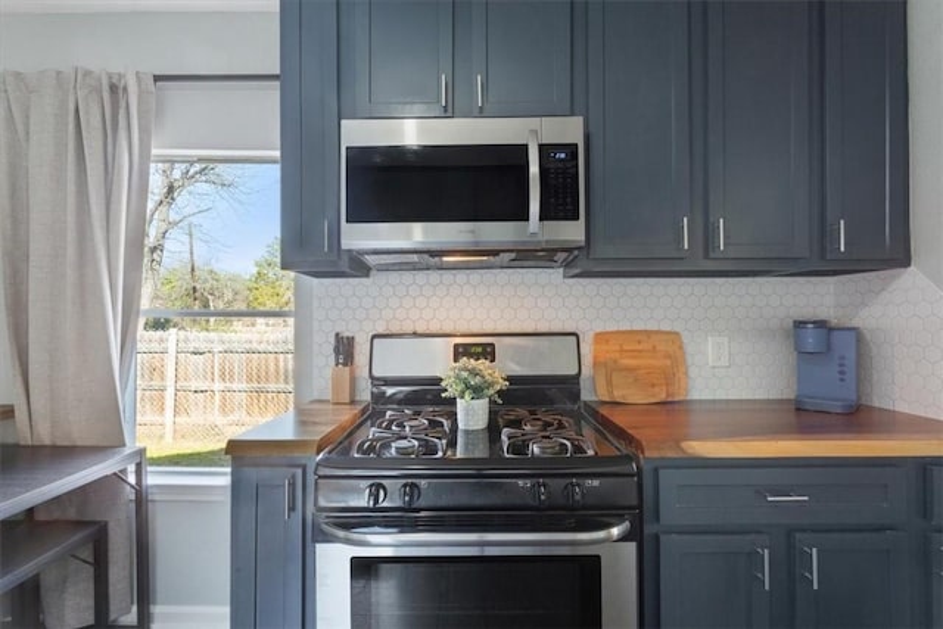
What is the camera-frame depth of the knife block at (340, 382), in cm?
195.0
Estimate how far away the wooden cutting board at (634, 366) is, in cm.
199.4
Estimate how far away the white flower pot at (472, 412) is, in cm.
166.2
